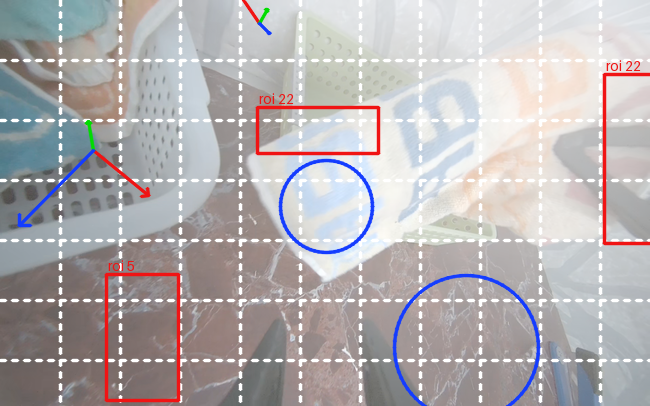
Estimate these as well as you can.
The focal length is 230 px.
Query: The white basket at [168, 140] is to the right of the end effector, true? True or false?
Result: False.
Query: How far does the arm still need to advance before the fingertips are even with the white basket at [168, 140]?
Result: 8.2 cm.
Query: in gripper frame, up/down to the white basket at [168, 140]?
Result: Up by 5.6 cm.
